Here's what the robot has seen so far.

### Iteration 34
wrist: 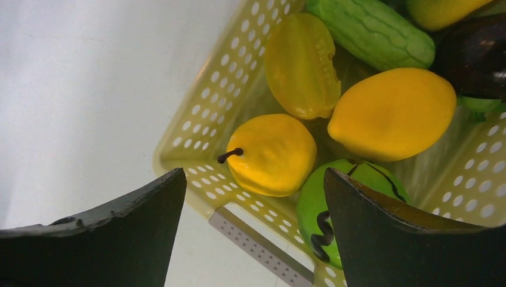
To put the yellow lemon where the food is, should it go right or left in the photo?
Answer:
left
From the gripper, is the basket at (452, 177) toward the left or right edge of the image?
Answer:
right
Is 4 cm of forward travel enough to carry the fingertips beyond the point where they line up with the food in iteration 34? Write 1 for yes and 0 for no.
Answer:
0

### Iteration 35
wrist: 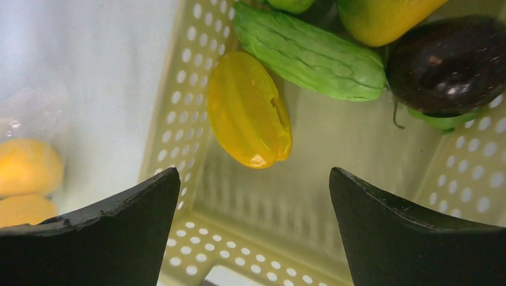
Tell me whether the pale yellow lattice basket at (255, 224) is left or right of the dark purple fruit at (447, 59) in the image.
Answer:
left
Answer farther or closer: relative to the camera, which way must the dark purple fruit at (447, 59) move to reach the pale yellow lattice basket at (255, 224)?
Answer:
farther
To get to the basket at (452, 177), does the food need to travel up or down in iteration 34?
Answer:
down
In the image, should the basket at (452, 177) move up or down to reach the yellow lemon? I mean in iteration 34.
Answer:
up
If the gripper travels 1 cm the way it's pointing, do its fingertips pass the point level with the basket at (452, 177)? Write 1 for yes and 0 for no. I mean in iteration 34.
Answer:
0
